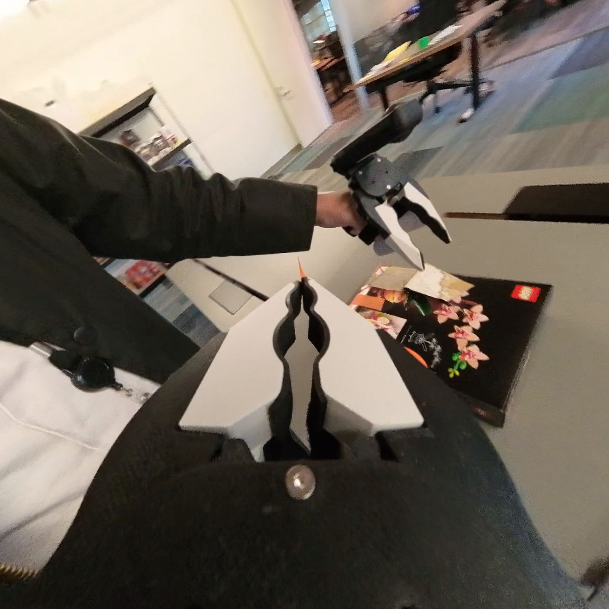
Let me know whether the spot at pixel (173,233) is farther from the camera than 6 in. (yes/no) yes
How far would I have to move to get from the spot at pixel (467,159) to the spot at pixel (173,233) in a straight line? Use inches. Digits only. 101.0
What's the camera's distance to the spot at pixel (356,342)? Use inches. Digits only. 3.6
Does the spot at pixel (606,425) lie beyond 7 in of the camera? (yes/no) yes
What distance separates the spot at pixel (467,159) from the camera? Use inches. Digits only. 82.8
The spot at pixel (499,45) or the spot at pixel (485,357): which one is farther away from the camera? spot at pixel (499,45)
